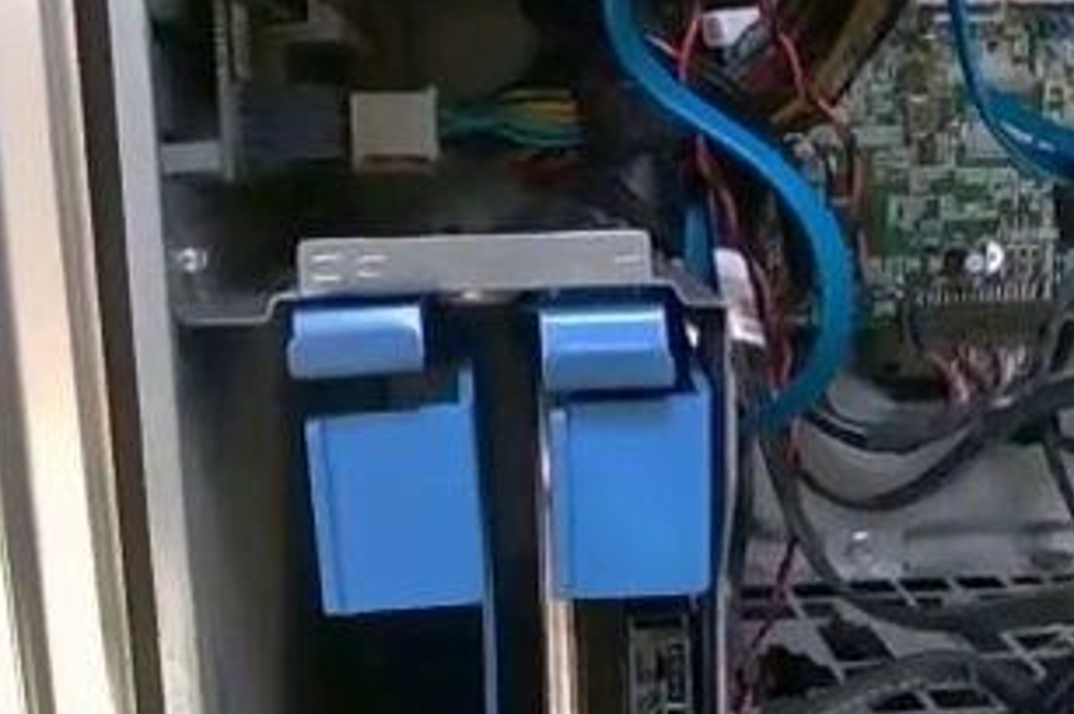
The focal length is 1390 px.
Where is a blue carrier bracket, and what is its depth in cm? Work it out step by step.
Location: (631, 393)
Edges: (622, 301), (639, 598)
Size in pixels = sqrt((639 - 622)^2 + (598 - 301)^2) = 297 px
Real size ≈ 3.9 cm
Distance from the camera = focal length * real size / size in pixels = 1390 * 3.9 / 297 = 18.3 cm
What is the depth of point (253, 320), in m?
0.175
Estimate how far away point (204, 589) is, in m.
0.174
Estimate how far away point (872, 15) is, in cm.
24.9
